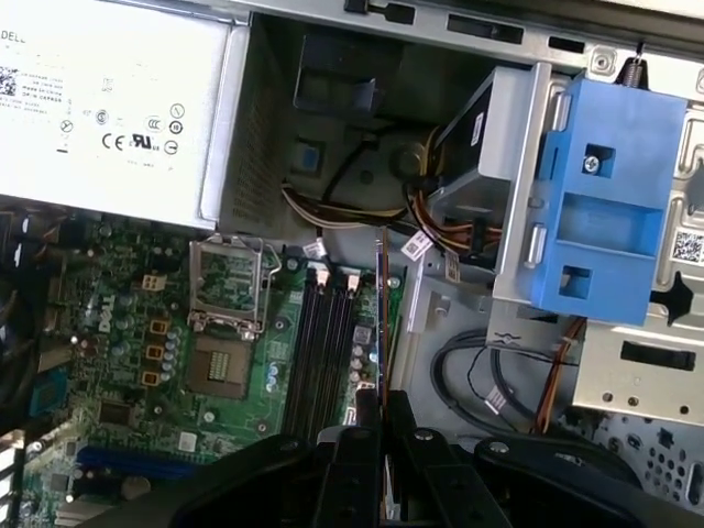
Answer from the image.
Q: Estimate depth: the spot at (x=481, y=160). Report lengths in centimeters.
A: The spot at (x=481, y=160) sits about 16.1 cm away.
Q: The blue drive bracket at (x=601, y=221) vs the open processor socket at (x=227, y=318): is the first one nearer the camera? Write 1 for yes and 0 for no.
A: 1
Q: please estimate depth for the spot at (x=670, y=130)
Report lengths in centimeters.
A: Roughly 15.1 cm from the viewpoint.
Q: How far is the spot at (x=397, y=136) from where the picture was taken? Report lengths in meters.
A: 0.311 m from the camera.
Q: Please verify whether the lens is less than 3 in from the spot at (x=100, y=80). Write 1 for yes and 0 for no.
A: 0
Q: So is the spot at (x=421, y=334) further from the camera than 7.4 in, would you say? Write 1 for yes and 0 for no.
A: 1
